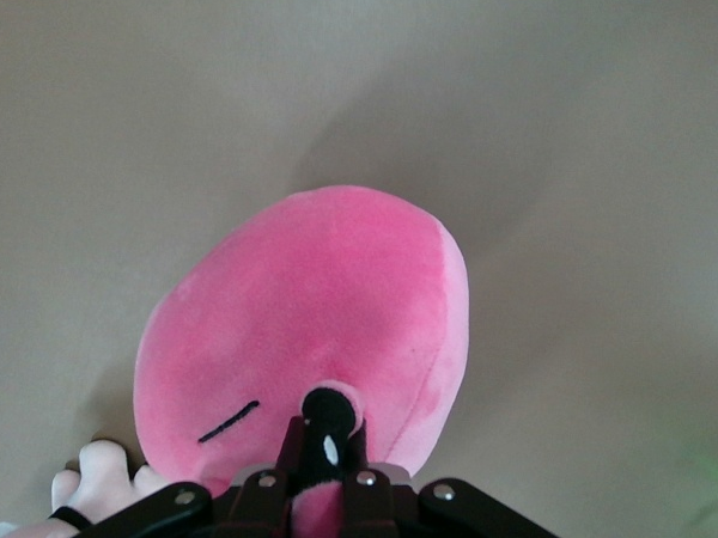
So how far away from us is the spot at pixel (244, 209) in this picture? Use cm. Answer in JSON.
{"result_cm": 36.3}
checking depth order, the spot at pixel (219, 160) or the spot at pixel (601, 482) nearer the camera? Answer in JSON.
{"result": "spot at pixel (219, 160)"}
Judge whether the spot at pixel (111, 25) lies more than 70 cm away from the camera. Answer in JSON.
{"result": false}
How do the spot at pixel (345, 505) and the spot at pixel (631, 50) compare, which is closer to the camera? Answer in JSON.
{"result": "spot at pixel (345, 505)"}
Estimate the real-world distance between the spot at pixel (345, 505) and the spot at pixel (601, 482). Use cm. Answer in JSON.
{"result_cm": 48.5}
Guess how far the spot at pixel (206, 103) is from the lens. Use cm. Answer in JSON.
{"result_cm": 33.4}
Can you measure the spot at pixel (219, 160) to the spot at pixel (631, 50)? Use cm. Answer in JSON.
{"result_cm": 30.8}
